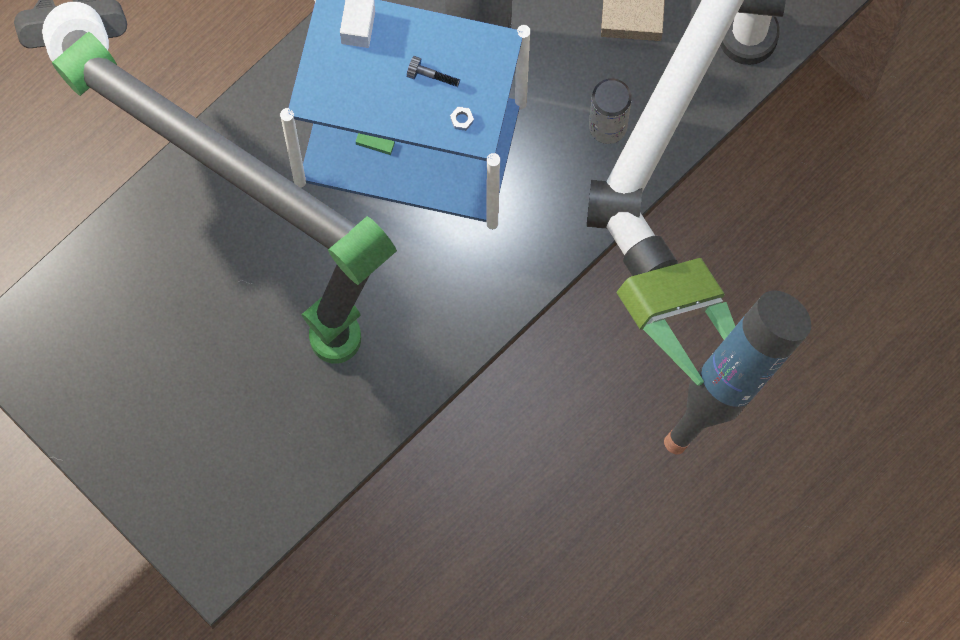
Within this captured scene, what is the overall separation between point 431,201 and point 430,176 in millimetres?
35

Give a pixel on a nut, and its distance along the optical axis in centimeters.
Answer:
(463, 112), 404.1 centimeters

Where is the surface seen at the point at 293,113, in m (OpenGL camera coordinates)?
(-0.237, 0.263, -4.049)

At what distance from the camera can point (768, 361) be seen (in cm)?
397.5

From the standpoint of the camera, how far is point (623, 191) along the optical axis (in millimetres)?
4144

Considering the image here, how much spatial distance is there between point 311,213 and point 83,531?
141.9 cm

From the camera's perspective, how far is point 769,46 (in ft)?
14.29

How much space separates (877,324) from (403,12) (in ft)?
3.93

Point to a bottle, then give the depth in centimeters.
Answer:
(742, 365), 399.2 centimeters

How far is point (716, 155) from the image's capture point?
5.02 metres

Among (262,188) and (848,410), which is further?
(848,410)

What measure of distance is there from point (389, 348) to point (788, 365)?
88.5 centimetres

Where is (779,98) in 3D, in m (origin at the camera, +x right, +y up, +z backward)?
(0.475, 0.351, -5.042)

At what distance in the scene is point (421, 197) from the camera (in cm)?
432.5

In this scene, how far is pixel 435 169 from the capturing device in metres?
4.33

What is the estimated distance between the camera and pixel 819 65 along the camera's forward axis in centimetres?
505.6

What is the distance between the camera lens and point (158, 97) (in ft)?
12.24

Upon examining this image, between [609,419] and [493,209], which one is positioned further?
[609,419]
